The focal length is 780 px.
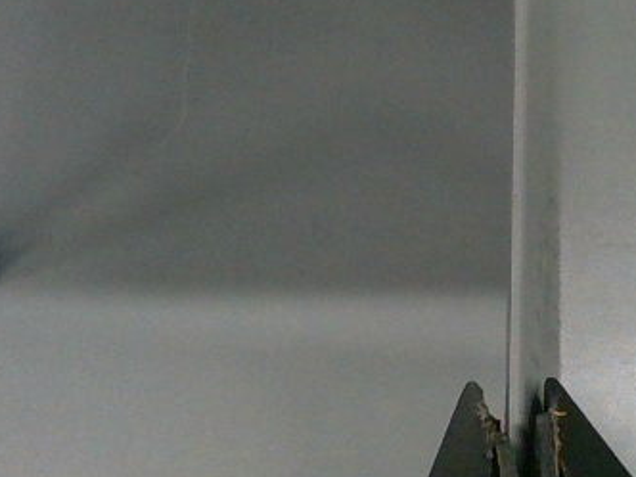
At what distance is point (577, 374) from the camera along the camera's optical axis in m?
0.107

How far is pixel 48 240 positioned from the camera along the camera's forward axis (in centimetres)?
110.6

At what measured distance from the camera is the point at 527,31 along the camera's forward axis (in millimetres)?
124

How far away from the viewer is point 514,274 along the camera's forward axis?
0.093 metres

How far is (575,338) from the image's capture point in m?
0.109

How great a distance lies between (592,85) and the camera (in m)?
0.123

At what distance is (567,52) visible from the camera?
128mm

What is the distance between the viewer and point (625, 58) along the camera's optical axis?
0.122 meters

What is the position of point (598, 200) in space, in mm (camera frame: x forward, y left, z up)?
(116, -44, 6)

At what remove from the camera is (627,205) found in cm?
11.4
